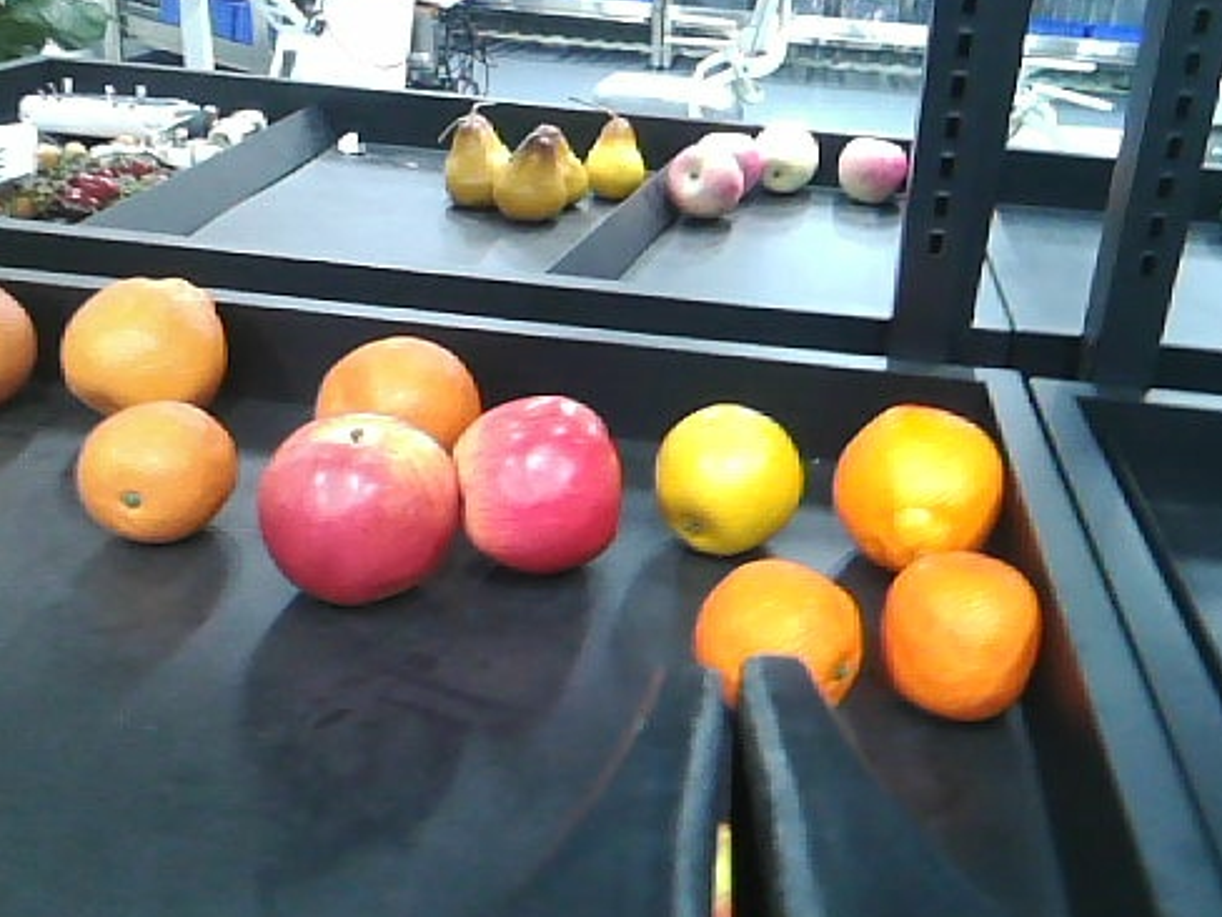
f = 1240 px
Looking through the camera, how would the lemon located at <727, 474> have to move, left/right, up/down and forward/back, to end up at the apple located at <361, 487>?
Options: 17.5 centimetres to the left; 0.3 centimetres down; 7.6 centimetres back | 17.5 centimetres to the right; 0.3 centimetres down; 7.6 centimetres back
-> 17.5 centimetres to the left; 0.3 centimetres down; 7.6 centimetres back
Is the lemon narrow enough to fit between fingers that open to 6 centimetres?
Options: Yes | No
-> No
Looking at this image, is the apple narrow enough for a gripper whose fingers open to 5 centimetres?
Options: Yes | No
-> No
